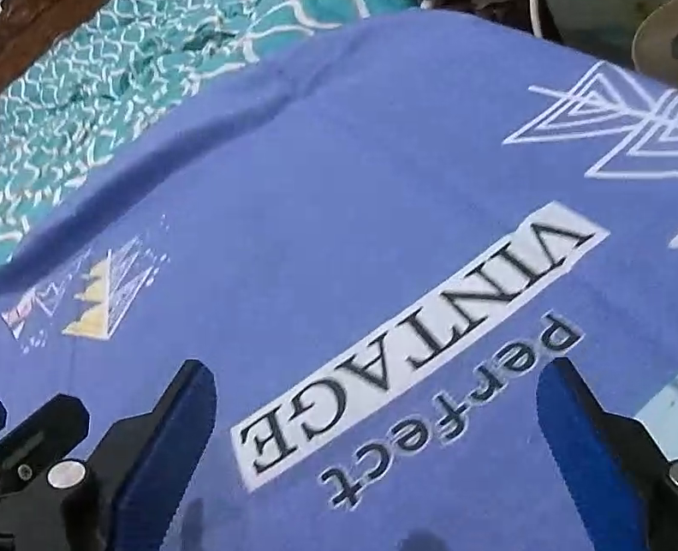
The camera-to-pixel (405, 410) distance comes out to 18.4 cm.
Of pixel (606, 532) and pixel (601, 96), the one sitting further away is pixel (601, 96).
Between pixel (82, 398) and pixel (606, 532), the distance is 30.3 cm.
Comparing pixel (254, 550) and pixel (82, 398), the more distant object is pixel (82, 398).
